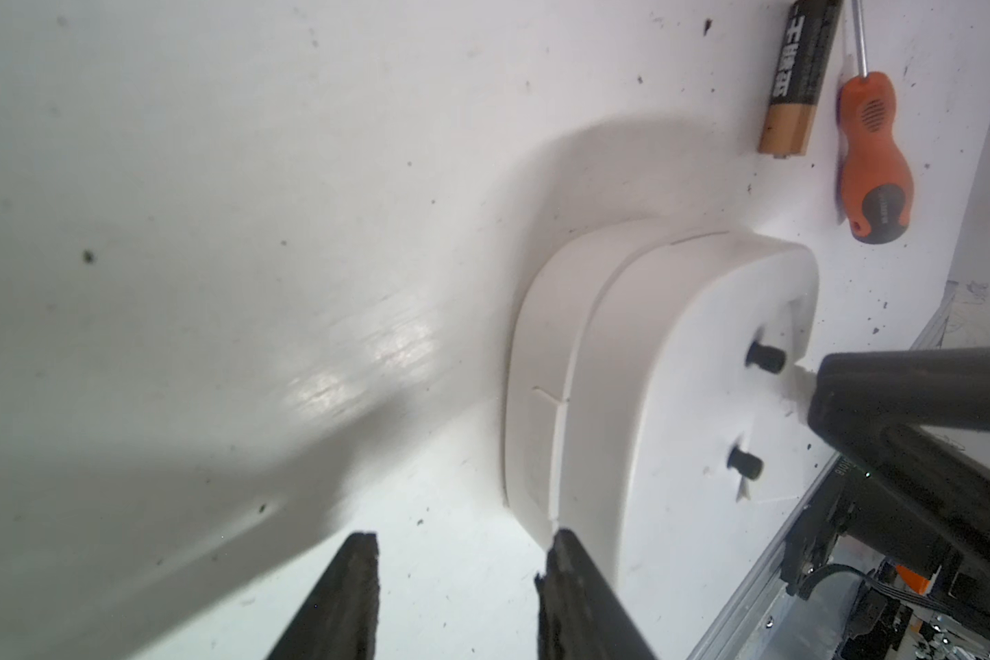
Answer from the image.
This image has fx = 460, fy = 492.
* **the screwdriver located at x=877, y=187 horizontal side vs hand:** Right.
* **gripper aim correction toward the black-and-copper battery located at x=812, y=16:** 0.115m to the right, 0.096m up.
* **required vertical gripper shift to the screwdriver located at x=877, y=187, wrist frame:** 0.033m up.
